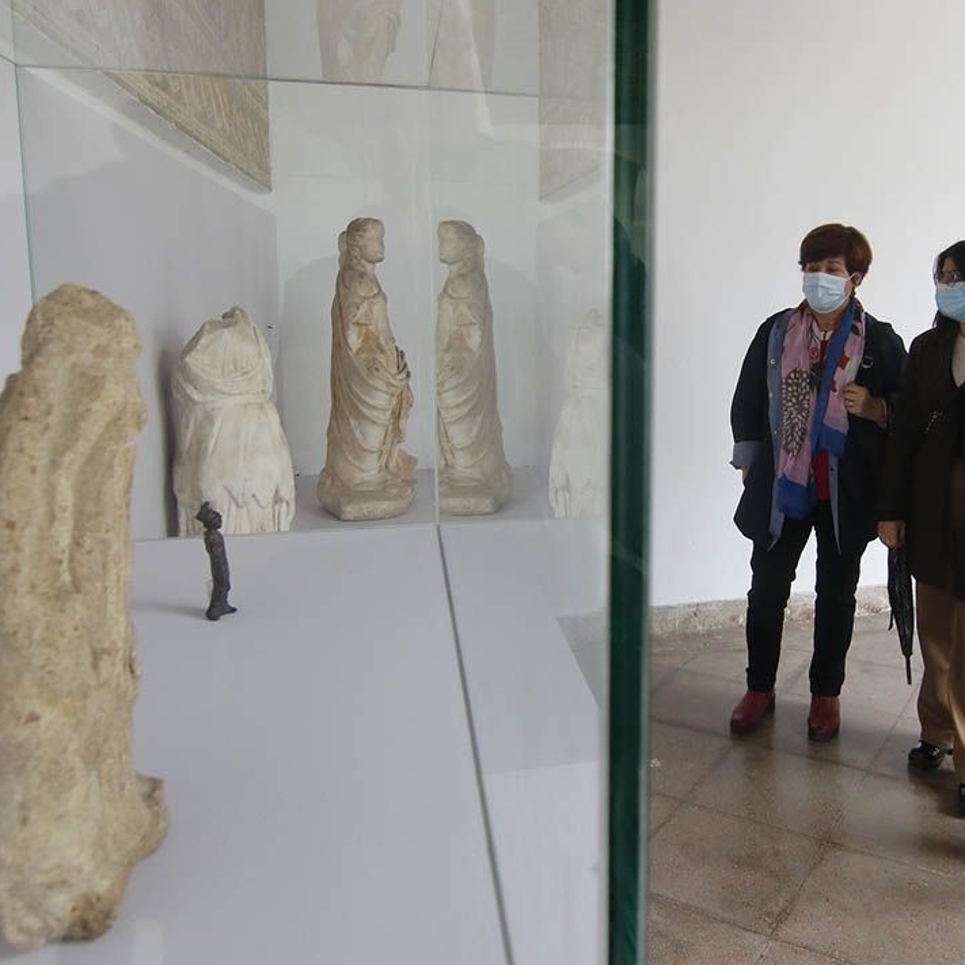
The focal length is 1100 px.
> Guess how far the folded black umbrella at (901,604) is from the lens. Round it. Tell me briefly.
3.3 metres, roughly.
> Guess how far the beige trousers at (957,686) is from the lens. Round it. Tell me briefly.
3.1 metres, roughly.
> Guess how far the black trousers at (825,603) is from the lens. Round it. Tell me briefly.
3.5 metres, roughly.
